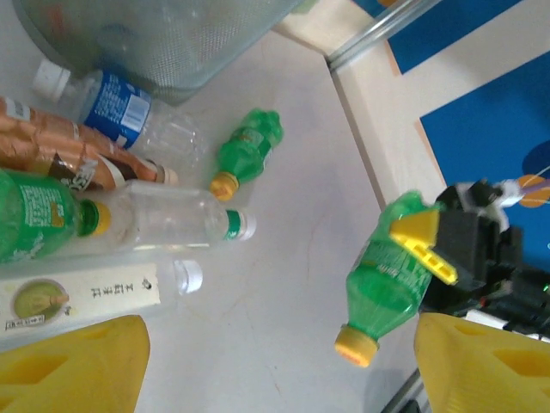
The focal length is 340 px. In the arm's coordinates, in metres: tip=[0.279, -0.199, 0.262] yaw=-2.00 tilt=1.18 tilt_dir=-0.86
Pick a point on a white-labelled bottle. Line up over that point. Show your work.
White-labelled bottle: pixel (87, 297)
Going straight down, the gripper lands at: (43, 380)
Error right in the picture ~ -0.002 m
Error up in the picture ~ 0.048 m
Picture right, in the arm's axes = (cos(yaw), sin(yaw)) = (cos(-2.00), sin(-2.00)) = (-0.416, -0.909)
Picture up, in the arm's axes = (-sin(yaw), cos(yaw)) = (0.909, -0.416)
Move = error right * picture right + error up * picture up = -0.002 * (-0.416, -0.909) + 0.048 * (0.909, -0.416) = (0.044, -0.018) m
Goal = tip + move = (0.279, -0.199) + (0.044, -0.018) = (0.323, -0.217) m
Distance to move = sqrt(0.044**2 + (-0.018)**2) = 0.048 m
Lined up to begin with (within 0.02 m)? 0.048 >= 0.02, so no
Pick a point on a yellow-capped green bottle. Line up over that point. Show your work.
Yellow-capped green bottle: pixel (39, 216)
Going straight down, the gripper lands at: (43, 380)
Error right in the picture ~ -0.048 m
Error up in the picture ~ 0.087 m
Picture right, in the arm's axes = (cos(yaw), sin(yaw)) = (cos(-2.00), sin(-2.00)) = (-0.416, -0.909)
Picture up, in the arm's axes = (-sin(yaw), cos(yaw)) = (0.909, -0.416)
Move = error right * picture right + error up * picture up = -0.048 * (-0.416, -0.909) + 0.087 * (0.909, -0.416) = (0.099, 0.007) m
Goal = tip + move = (0.279, -0.199) + (0.099, 0.007) = (0.378, -0.192) m
Distance to move = sqrt(0.099**2 + 0.007**2) = 0.099 m
Lined up to begin with (within 0.02 m)? 0.099 >= 0.02, so no
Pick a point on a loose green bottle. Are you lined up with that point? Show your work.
Loose green bottle: pixel (250, 151)
Going straight down, the gripper lands at: (43, 380)
Error right in the picture ~ 0.129 m
Error up in the picture ~ 0.250 m
Picture right, in the arm's axes = (cos(yaw), sin(yaw)) = (cos(-2.00), sin(-2.00)) = (-0.416, -0.909)
Picture up, in the arm's axes = (-sin(yaw), cos(yaw)) = (0.909, -0.416)
Move = error right * picture right + error up * picture up = 0.129 * (-0.416, -0.909) + 0.250 * (0.909, -0.416) = (0.174, -0.221) m
Goal = tip + move = (0.279, -0.199) + (0.174, -0.221) = (0.453, -0.420) m
Distance to move = sqrt(0.174**2 + (-0.221)**2) = 0.281 m
Lined up (within 0.02 m)? 0.281 >= 0.02, so no
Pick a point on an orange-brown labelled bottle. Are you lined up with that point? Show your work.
Orange-brown labelled bottle: pixel (51, 155)
Going straight down, the gripper lands at: (43, 380)
Error right in the picture ~ -0.054 m (measured parallel to the ground, though from here the point appears right of the landing spot)
Error up in the picture ~ 0.142 m
Picture right, in the arm's axes = (cos(yaw), sin(yaw)) = (cos(-2.00), sin(-2.00)) = (-0.416, -0.909)
Picture up, in the arm's axes = (-sin(yaw), cos(yaw)) = (0.909, -0.416)
Move = error right * picture right + error up * picture up = -0.054 * (-0.416, -0.909) + 0.142 * (0.909, -0.416) = (0.152, -0.010) m
Goal = tip + move = (0.279, -0.199) + (0.152, -0.010) = (0.431, -0.209) m
Distance to move = sqrt(0.152**2 + (-0.010)**2) = 0.152 m
Lined up (within 0.02 m)? 0.152 >= 0.02, so no
